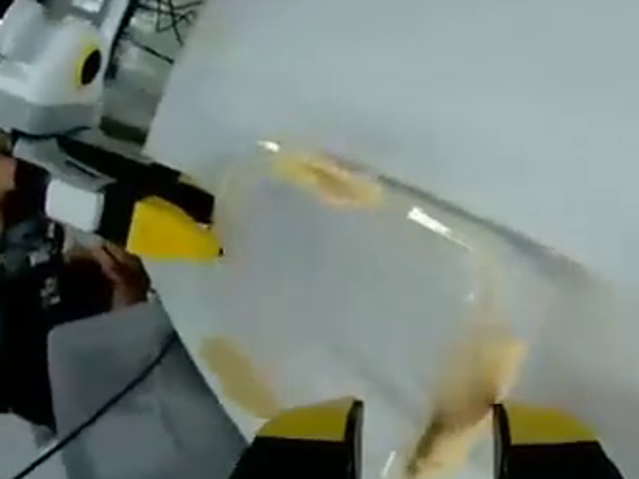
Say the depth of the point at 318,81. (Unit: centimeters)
30.8
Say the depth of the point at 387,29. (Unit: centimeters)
25.8
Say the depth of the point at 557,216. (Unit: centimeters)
15.8
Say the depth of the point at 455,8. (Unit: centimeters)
21.6
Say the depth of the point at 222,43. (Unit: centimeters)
49.6
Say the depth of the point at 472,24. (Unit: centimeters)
20.6
